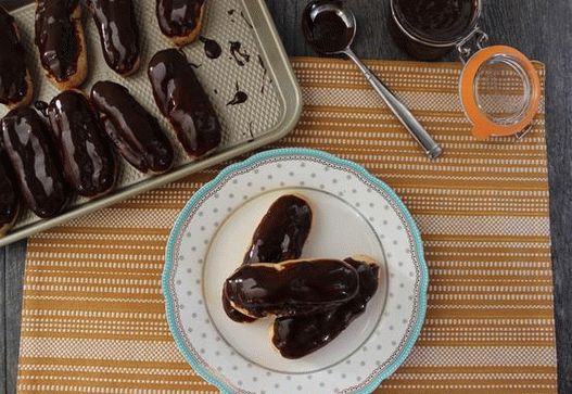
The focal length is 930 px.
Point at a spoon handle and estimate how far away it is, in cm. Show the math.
Position in the image: (399, 110)
Opposite edges: (347, 50), (439, 155)
Size in pixels = sqrt((439 - 347)^2 + (155 - 50)^2) = 140 px
Real size: about 12.5 cm
Depth = focal length * real size / size in pixels = 930 * 12.5 / 140 = 83.0 cm
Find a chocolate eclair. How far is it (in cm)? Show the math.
Position in the image: (291, 288)
Opposite edges: (225, 293), (358, 281)
Size in pixels = sqrt((358 - 225)^2 + (293 - 281)^2) = 134 px
Real size: about 11.1 cm
Depth = focal length * real size / size in pixels = 930 * 11.1 / 134 = 77.0 cm
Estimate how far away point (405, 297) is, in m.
0.812
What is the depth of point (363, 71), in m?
0.843
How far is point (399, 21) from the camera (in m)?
0.820
